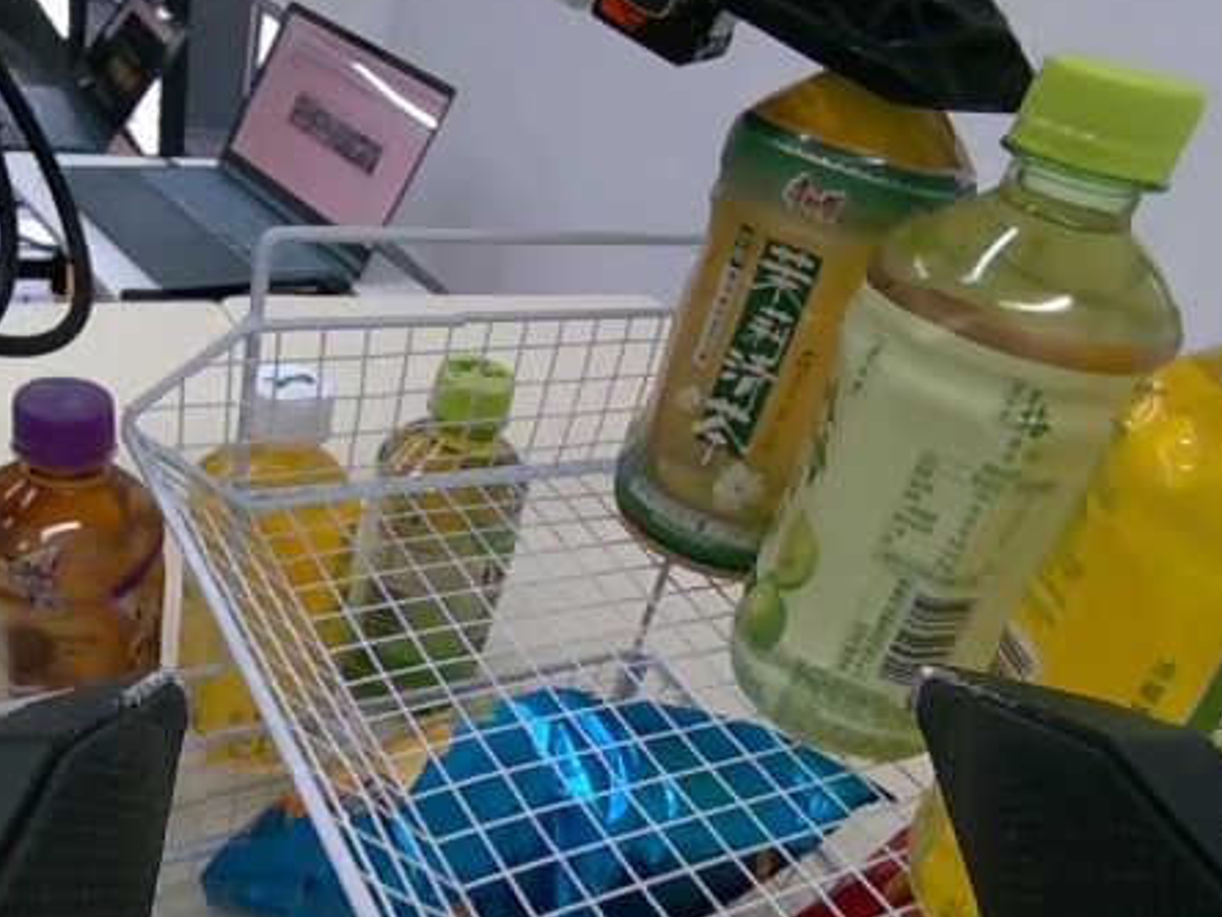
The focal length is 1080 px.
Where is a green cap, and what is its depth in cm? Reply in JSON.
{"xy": [1105, 117], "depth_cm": 17.8}
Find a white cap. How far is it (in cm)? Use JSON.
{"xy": [290, 406], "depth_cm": 33.4}
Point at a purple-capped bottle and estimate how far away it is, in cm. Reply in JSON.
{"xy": [64, 530], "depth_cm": 32.3}
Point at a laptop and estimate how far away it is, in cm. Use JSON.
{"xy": [339, 122], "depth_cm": 117.1}
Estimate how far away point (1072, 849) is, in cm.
7.8
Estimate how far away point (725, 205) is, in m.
0.253
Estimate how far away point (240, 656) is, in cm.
20.7
